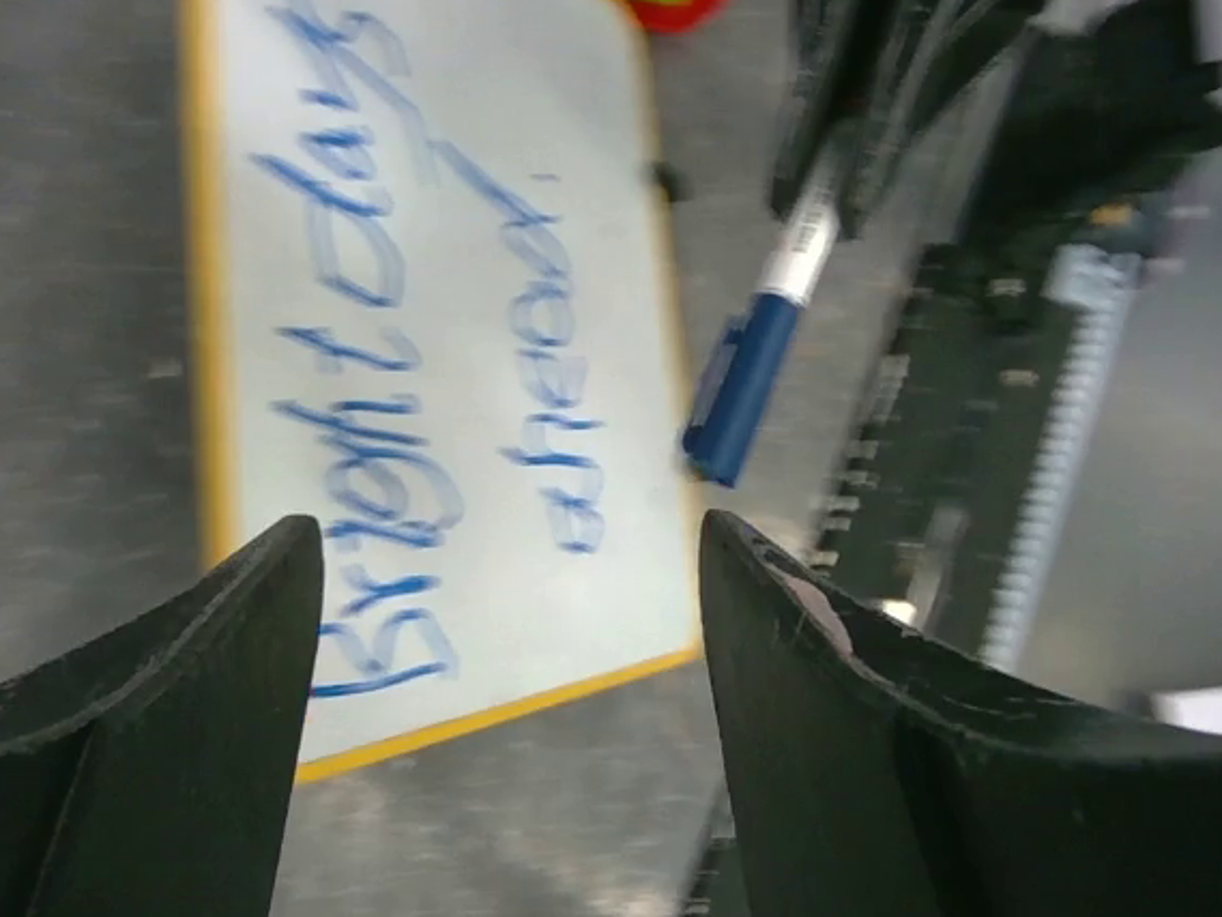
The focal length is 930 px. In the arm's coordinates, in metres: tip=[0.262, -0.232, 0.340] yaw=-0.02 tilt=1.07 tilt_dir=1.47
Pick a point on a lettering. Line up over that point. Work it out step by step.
Lettering: at (379, 394)
Going straight down, the gripper lands at: (436, 564)
Error right in the image ≈ -0.021 m
Error up in the image ≈ 0.058 m
Image right, in the arm's axes = (cos(yaw), sin(yaw)) = (cos(-0.02), sin(-0.02)) = (1.000, -0.020)
Image up, in the arm's axes = (-sin(yaw), cos(yaw)) = (0.020, 1.000)
Move = error right * image right + error up * image up = -0.021 * (1.000, -0.020) + 0.058 * (0.020, 1.000) = (-0.020, 0.058) m
Goal = tip + move = (0.262, -0.232) + (-0.020, 0.058) = (0.242, -0.174) m
Length of the move = sqrt((-0.020)^2 + 0.058^2) = 0.061 m
Lined up before moving (within 0.02 m)? 0.061 >= 0.02, so no
